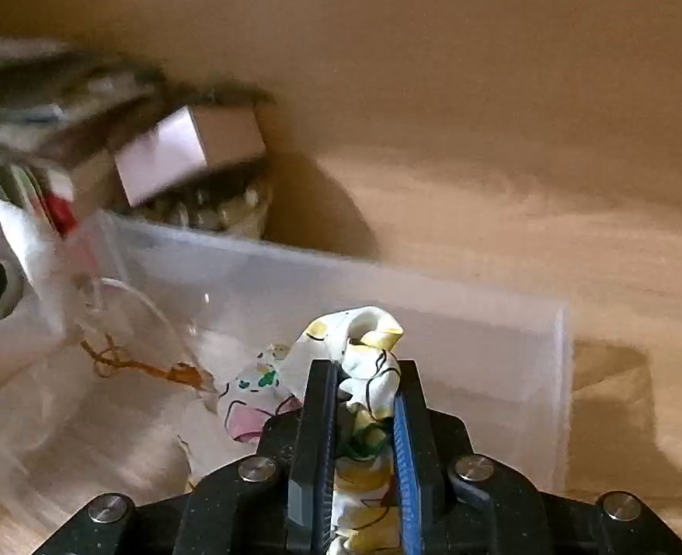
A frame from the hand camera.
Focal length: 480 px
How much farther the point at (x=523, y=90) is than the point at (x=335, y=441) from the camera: 0.141 m.
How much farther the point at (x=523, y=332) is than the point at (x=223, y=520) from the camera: 0.125 m.
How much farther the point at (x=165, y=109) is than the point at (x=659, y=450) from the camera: 0.065 m.
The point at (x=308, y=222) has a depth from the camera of 0.348 m.
